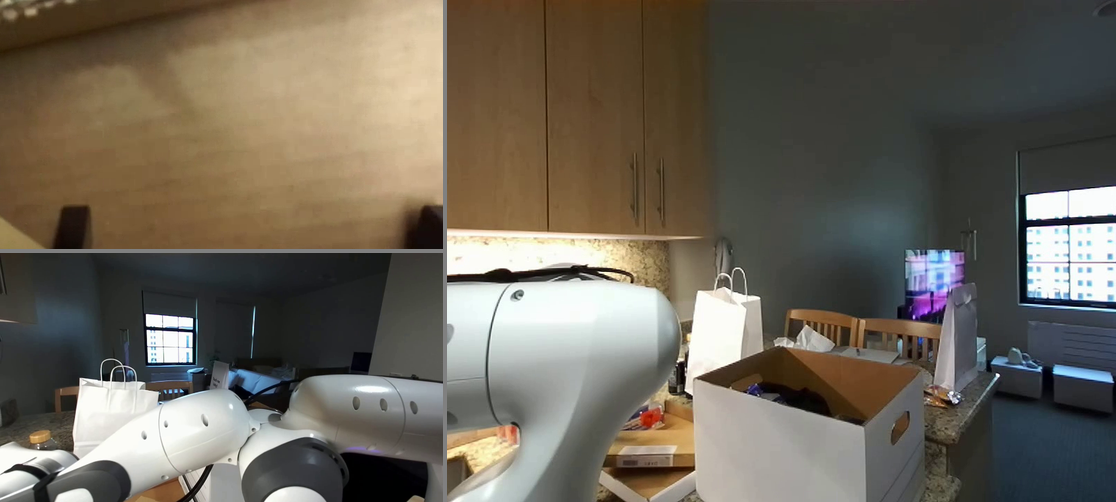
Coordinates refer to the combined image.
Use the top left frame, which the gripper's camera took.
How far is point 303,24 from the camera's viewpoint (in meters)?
0.165

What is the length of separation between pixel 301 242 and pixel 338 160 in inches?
1.02

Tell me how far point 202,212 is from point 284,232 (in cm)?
2.4

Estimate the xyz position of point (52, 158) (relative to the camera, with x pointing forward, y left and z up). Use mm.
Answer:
(178, 51, -10)

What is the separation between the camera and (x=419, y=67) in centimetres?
16.4

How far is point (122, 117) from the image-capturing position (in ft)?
0.570

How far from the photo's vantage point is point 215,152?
0.566 ft

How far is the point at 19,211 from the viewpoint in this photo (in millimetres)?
181

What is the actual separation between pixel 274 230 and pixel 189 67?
0.172ft

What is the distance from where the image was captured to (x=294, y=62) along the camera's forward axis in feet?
0.548

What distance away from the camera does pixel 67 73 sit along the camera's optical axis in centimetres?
17.3

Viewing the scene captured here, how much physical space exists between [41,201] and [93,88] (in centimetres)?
3.9

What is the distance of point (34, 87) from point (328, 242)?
0.097 metres

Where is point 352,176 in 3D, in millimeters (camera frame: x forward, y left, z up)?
(170, -35, -15)

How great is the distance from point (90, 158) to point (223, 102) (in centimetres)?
4.3

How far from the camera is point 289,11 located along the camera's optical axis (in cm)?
16.5

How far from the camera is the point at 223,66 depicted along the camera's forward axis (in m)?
0.169

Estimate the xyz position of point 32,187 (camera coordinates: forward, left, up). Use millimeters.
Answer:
(179, 58, -19)
